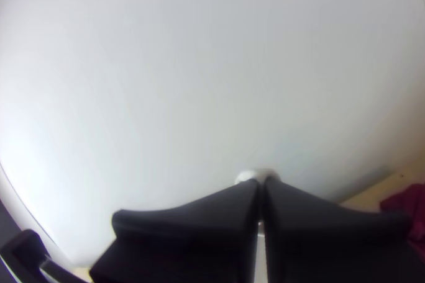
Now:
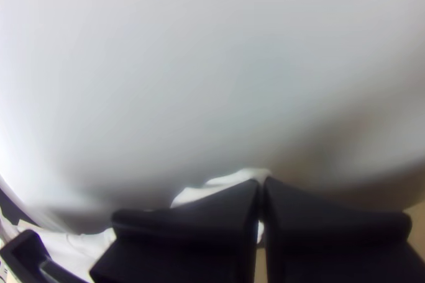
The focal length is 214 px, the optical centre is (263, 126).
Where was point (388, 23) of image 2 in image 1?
[297, 101]
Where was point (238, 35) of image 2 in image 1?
[227, 130]
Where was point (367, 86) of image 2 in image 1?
[299, 136]
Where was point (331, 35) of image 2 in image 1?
[268, 119]
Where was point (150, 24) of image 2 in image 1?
[186, 131]
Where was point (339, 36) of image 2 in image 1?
[273, 118]
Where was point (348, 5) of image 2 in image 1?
[272, 102]
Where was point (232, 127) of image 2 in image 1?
[234, 174]
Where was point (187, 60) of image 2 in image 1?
[207, 145]
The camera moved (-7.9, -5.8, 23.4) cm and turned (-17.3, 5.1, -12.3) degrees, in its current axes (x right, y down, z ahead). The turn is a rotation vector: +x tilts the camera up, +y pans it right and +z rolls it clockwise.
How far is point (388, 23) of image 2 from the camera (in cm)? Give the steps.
Same point in image 1: (297, 101)
Lens distortion: too large to triangulate
Estimated depth ≈ 18.5 cm
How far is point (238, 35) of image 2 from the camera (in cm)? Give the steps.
Same point in image 1: (227, 130)
Lens distortion: too large to triangulate
Estimated depth ≈ 18.7 cm
